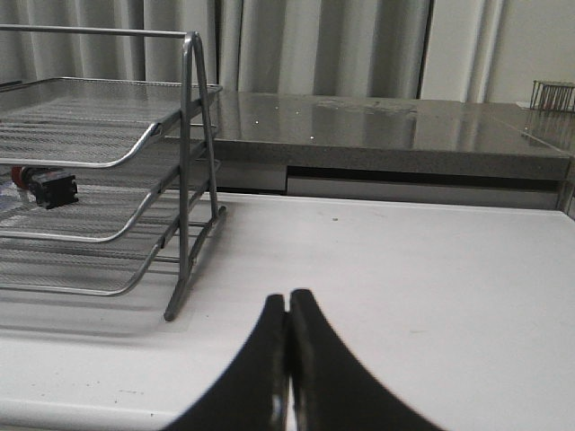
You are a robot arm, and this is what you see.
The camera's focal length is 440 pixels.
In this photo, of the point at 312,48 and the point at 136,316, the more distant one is the point at 312,48.
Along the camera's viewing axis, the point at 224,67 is 1.28 meters out.
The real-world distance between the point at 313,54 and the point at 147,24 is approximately 0.47 meters.
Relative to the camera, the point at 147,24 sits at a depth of 1.24 meters.
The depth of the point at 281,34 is 1.28 meters.
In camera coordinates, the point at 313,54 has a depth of 1.23 meters.
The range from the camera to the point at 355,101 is 1.17 meters.
